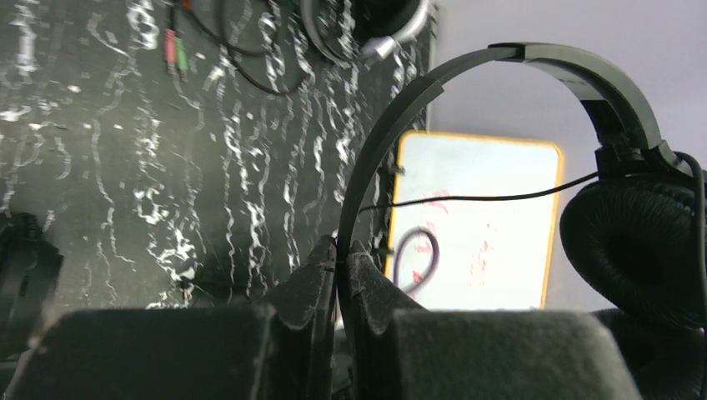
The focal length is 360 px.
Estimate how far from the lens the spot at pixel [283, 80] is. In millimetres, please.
approx. 508 mm

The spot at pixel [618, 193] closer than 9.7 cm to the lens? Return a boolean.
false

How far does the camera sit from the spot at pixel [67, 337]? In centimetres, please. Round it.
approx. 3 cm

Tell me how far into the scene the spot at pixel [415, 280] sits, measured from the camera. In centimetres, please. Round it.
approx. 66 cm

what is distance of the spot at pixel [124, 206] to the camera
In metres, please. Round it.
approx. 0.38 m

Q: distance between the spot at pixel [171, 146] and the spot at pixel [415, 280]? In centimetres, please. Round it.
approx. 46 cm

